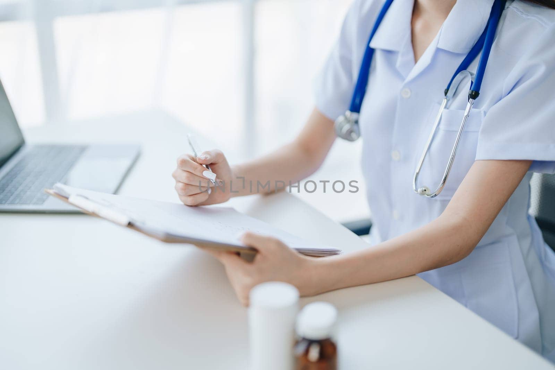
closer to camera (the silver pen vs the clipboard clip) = The clipboard clip
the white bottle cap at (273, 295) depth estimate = 692 mm
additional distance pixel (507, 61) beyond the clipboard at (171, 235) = 229 mm
